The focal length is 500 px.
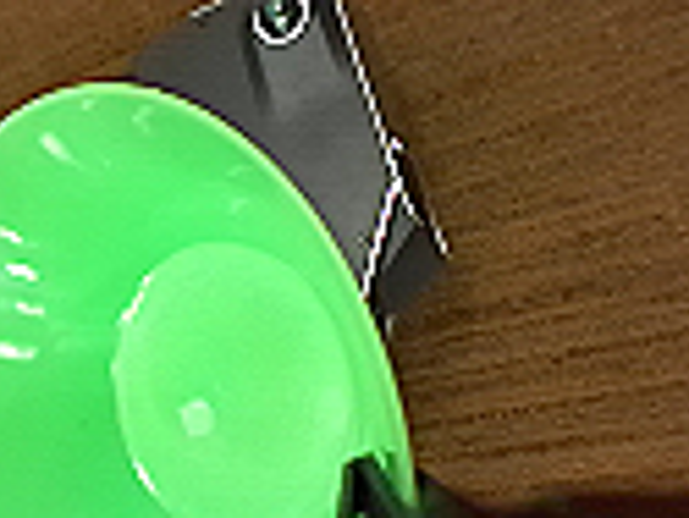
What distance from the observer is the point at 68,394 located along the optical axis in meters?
0.17

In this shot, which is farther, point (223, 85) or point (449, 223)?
point (449, 223)

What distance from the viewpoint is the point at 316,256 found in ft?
0.47

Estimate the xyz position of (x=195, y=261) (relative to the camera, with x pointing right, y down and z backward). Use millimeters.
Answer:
(-55, 1, -179)

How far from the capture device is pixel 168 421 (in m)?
0.17

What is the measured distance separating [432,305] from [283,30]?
0.41m

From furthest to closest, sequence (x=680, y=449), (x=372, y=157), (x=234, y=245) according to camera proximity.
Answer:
(x=680, y=449) > (x=372, y=157) > (x=234, y=245)

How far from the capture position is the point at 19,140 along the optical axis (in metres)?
0.16

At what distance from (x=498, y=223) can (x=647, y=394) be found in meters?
0.29

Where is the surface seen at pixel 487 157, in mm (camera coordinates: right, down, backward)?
(191, -137, -689)

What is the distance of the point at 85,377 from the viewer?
17.7cm

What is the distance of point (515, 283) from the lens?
2.264 feet

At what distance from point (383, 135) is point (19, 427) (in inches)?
16.03

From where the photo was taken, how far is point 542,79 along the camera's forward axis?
679 mm

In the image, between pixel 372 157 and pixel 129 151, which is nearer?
pixel 129 151

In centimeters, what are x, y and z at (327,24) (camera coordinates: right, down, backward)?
(-1.8, -24.0, -51.0)

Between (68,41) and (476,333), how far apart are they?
0.88 m

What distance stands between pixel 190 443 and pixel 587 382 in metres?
0.64

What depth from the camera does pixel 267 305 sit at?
0.17 meters

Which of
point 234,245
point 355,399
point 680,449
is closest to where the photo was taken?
point 355,399

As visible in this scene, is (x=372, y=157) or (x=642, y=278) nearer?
(x=372, y=157)

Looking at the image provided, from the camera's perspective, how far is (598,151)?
67.0 cm

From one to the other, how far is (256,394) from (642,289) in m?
0.65
